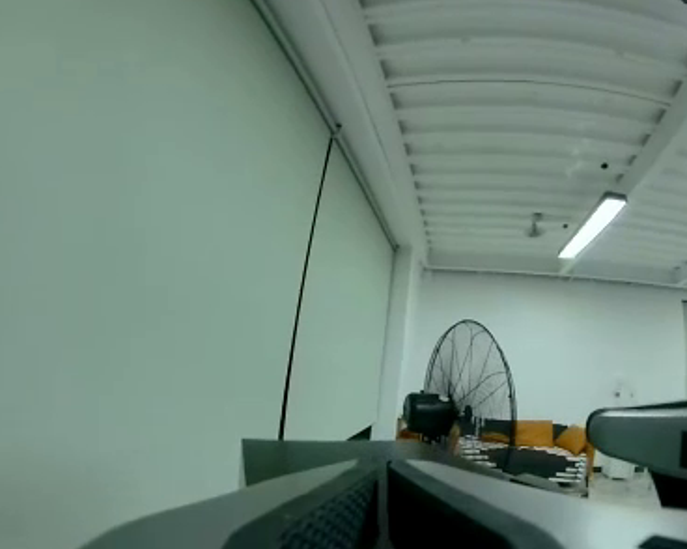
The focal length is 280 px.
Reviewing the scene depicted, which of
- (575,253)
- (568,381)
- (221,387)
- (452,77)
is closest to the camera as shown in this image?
(221,387)

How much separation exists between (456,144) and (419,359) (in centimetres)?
274.1

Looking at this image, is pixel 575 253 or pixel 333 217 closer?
pixel 333 217

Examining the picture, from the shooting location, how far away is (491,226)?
3.063 m

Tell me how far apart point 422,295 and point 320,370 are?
2722mm

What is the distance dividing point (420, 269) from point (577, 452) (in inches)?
122.51

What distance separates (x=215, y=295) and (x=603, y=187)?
304.2 centimetres

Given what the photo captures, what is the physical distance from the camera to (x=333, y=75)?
142.4 cm

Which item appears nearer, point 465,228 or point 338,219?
point 338,219

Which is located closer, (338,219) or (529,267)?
(338,219)

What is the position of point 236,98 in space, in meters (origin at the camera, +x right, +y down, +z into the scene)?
(-0.402, -0.654, 0.967)

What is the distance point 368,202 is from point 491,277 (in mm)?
2386

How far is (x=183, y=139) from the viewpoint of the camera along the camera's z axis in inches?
30.81

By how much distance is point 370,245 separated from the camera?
2493mm

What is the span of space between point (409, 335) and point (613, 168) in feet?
8.604

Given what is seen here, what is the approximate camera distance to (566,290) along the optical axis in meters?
3.254

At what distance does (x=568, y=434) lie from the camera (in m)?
2.441

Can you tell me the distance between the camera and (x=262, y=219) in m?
1.140

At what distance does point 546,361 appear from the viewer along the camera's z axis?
10.029 feet

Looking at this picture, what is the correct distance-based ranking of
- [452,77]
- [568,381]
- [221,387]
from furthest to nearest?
[568,381] → [452,77] → [221,387]

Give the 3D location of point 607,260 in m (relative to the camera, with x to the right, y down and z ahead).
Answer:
(3.563, -0.331, 2.905)

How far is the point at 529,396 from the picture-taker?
117.66 inches

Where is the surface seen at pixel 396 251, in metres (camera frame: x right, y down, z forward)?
(0.616, -0.281, 3.273)
